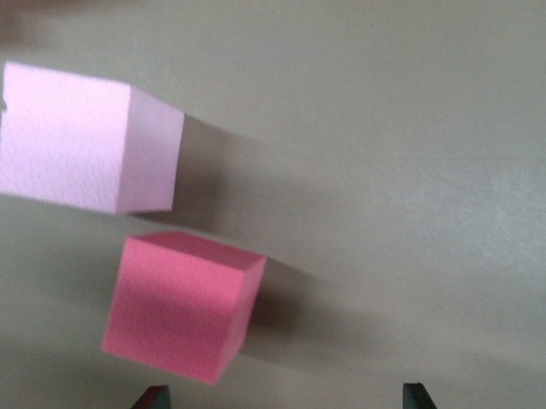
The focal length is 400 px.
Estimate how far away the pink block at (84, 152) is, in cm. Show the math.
True size ≈ 5.8 cm
Endpoints: (75, 207), (98, 79)
Size in pixels = √((98 - 75)² + (207 - 79)²) = 130 px
Depth = focal length · true size / size in pixels = 400 · 5.8 / 130 = 17.8 cm
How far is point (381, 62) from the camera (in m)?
0.228
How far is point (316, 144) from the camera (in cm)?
23.5
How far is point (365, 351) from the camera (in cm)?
24.7
